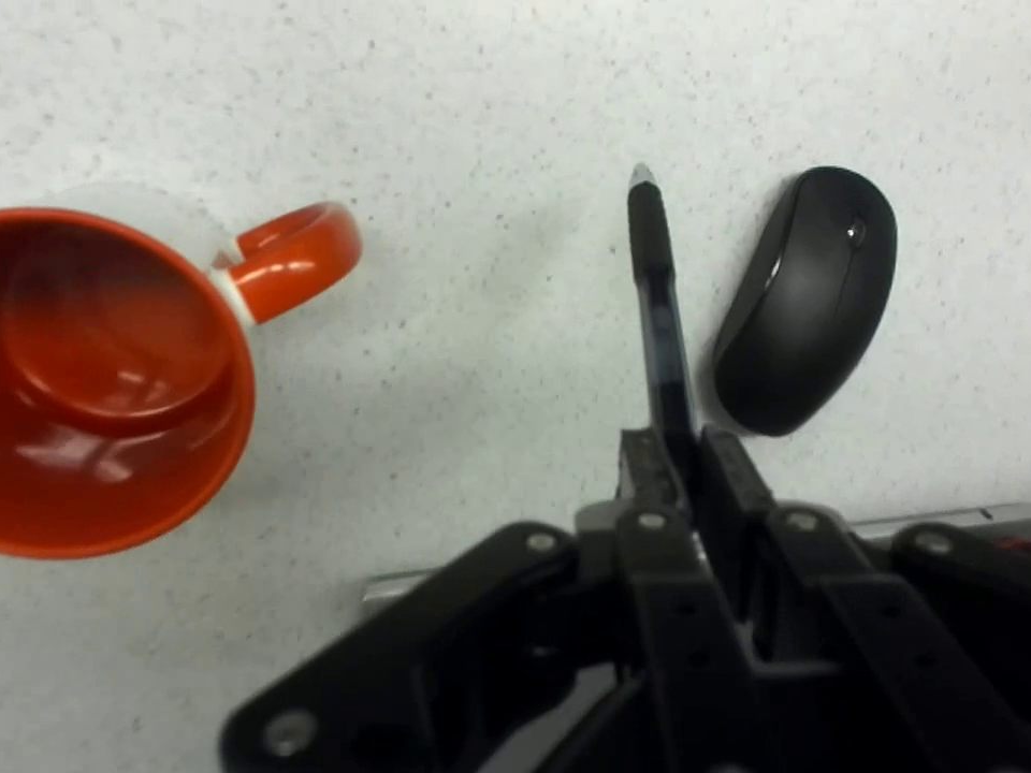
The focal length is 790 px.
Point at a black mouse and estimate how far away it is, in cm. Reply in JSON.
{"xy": [799, 325], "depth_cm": 32.0}
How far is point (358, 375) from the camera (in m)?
0.296
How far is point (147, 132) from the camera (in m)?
0.254
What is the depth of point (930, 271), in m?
0.363
